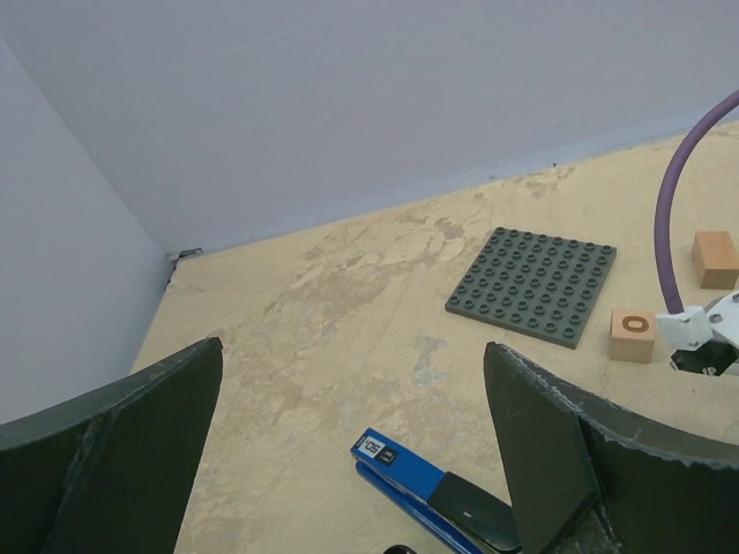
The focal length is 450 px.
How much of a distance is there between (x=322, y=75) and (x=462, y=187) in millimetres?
230

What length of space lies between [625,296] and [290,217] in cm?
45.3

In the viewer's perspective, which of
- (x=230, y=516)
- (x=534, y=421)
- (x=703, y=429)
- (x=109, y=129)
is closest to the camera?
(x=534, y=421)

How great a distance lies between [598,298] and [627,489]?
0.39 meters

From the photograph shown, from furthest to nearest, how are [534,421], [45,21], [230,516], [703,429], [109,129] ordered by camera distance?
1. [109,129]
2. [45,21]
3. [230,516]
4. [703,429]
5. [534,421]

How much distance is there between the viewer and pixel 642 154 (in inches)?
21.69

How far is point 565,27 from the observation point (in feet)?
1.67

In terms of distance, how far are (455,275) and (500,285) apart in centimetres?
5.7

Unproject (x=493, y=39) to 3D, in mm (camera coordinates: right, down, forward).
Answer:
(136, -280, 518)

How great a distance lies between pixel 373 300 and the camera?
498 mm

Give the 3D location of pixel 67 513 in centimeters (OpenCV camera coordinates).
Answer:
(-5.1, 3.8, 7.3)

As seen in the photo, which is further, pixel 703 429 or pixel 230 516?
pixel 230 516

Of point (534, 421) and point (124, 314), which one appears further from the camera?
point (124, 314)

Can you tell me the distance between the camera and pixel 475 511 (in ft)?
0.86

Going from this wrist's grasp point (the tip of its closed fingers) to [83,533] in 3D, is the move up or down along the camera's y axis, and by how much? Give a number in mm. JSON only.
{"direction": "down", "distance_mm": 20}

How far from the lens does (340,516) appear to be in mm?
339

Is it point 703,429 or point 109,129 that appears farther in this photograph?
point 109,129

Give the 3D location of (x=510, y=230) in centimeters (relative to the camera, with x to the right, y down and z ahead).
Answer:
(15.0, -5.7, 50.5)

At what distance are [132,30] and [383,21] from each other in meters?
0.28

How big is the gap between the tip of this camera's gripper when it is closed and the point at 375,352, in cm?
30.0

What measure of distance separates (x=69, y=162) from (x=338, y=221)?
34.8cm

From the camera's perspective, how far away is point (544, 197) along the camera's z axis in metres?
0.54

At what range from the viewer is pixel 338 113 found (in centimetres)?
57.4

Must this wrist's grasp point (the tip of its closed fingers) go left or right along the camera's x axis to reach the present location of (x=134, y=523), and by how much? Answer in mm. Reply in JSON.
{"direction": "left", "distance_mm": 43}

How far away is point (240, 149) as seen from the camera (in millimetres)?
603

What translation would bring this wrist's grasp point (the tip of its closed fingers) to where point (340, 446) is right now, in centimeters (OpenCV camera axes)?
(-2.3, 11.6, 23.4)

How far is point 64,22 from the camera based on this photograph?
0.49m
